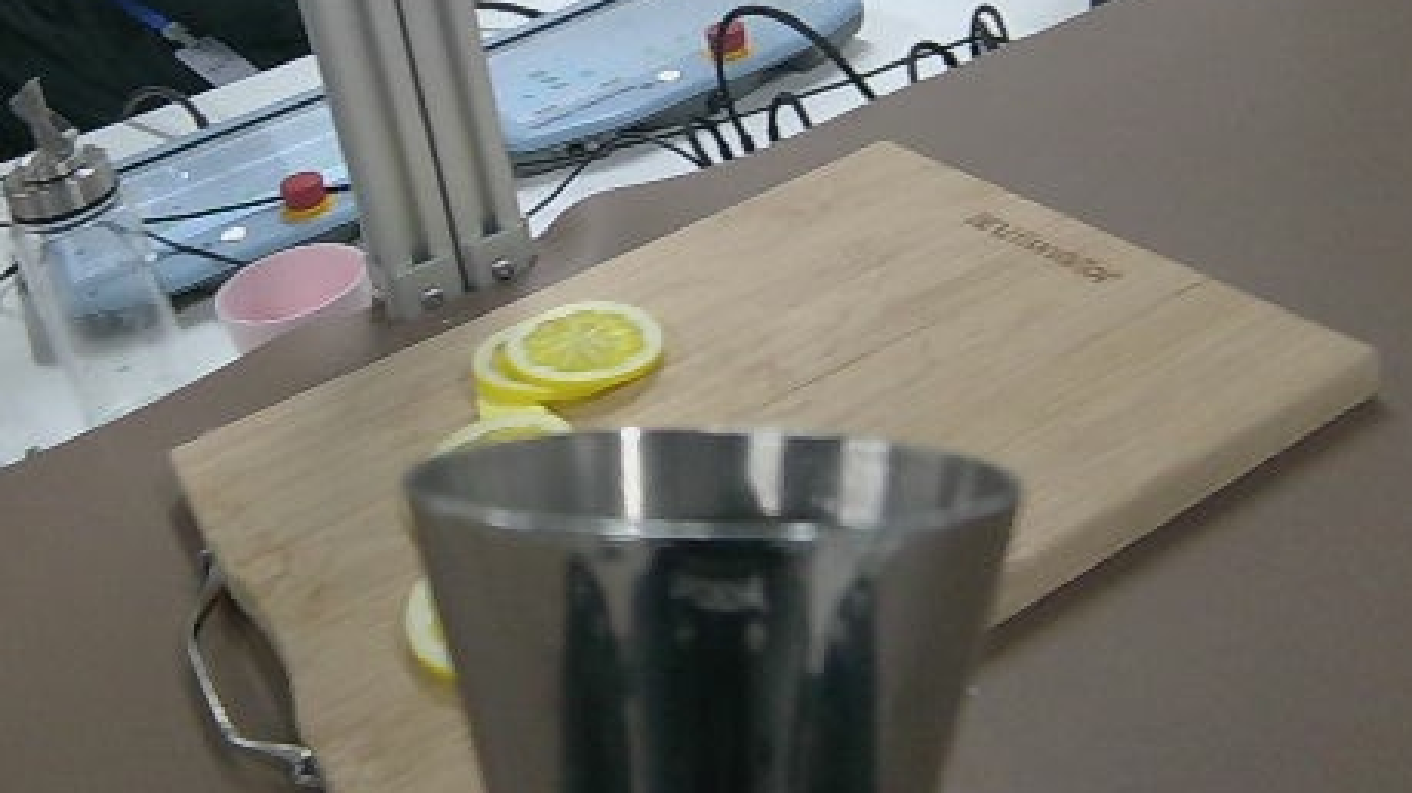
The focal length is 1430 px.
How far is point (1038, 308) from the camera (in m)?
0.490
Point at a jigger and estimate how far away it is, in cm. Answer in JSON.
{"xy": [712, 634], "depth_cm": 15.5}
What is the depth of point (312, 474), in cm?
48.8
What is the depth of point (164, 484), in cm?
53.3
